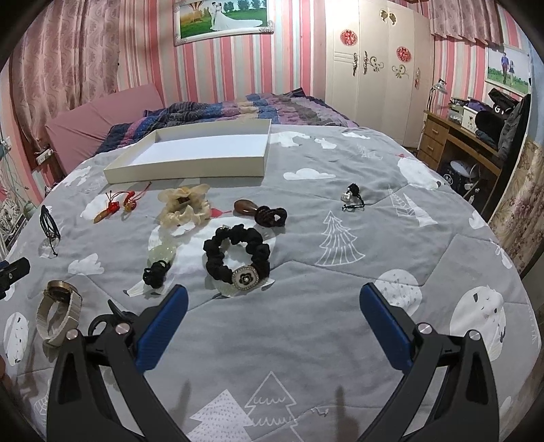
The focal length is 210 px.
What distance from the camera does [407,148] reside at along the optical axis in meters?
2.430

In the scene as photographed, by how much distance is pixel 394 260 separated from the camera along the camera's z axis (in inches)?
7.68

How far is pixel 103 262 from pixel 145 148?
382 millimetres

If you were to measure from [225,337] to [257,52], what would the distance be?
10.116 feet

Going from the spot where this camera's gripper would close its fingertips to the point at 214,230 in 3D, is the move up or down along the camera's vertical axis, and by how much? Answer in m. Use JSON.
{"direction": "up", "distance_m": 0.028}

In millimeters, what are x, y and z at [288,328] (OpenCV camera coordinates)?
(13, 83, 150)

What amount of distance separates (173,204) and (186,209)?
0.153 ft

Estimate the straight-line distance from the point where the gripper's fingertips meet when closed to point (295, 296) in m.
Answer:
0.053

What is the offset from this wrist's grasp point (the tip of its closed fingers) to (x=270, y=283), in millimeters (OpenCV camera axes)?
(-3, 17, 53)

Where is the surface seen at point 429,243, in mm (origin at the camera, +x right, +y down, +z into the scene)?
(198, 25, 209)

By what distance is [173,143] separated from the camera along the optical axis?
46.7 cm

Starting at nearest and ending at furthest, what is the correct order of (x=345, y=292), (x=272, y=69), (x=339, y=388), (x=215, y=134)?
(x=339, y=388) < (x=345, y=292) < (x=215, y=134) < (x=272, y=69)

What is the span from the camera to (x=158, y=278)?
0.169 meters

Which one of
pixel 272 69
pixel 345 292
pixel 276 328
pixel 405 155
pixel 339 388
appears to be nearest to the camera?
pixel 339 388

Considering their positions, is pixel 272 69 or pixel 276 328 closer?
pixel 276 328

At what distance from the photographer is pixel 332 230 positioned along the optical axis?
0.755 ft

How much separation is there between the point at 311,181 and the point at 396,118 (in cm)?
276.2

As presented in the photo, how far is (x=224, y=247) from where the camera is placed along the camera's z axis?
8.40 inches

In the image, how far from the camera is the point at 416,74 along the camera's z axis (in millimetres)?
1700

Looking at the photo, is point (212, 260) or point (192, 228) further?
point (192, 228)

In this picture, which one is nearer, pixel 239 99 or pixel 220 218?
pixel 220 218

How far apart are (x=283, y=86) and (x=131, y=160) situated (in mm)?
2758

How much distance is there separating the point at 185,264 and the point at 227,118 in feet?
5.236

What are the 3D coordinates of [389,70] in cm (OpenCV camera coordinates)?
(142.8, -187.1, 174.7)

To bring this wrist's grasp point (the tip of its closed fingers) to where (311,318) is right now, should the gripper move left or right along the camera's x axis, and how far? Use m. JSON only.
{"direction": "right", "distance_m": 0.030}

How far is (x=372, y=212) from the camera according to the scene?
255 mm

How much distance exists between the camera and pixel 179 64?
2.090 metres
